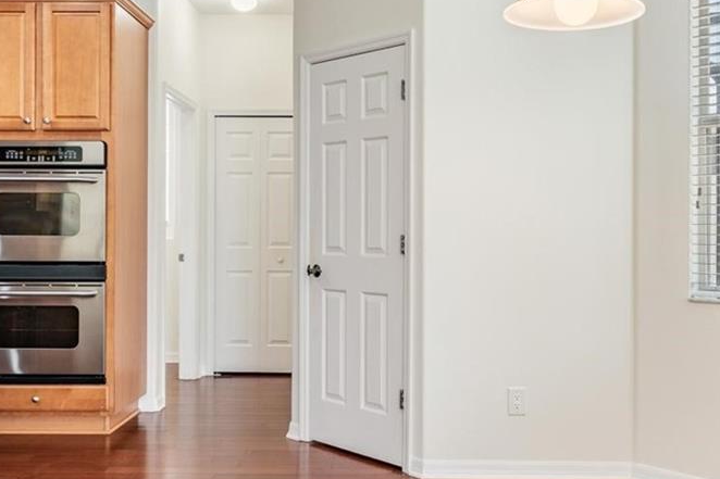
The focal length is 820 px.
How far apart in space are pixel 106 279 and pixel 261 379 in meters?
1.95

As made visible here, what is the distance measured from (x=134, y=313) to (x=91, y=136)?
3.56 feet

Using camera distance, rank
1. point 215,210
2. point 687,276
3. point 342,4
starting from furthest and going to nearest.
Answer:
point 215,210, point 342,4, point 687,276

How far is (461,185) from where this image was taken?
3781mm

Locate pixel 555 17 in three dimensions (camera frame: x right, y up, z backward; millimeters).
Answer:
(567, 642, -2340)

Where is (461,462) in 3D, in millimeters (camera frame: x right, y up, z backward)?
(479, -1037, -3801)

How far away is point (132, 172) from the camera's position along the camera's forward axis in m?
4.97

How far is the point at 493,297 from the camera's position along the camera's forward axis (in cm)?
378

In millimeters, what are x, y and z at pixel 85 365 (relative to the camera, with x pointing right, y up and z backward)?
(-1520, -700, -4621)

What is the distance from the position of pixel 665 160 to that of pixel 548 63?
681mm

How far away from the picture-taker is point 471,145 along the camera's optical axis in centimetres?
377

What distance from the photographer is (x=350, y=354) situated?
4240mm

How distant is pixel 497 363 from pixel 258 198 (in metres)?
3.13

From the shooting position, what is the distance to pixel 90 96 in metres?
4.60

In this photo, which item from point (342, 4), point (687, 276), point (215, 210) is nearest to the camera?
point (687, 276)

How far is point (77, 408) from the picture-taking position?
462cm

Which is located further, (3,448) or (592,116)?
(3,448)

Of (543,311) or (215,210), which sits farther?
(215,210)

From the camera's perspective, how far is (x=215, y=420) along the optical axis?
4.92m

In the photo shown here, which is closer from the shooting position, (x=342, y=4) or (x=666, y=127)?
(x=666, y=127)

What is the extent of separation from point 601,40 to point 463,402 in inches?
70.0

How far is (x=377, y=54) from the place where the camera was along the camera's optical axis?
402 centimetres

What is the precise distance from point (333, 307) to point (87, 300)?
1404 millimetres
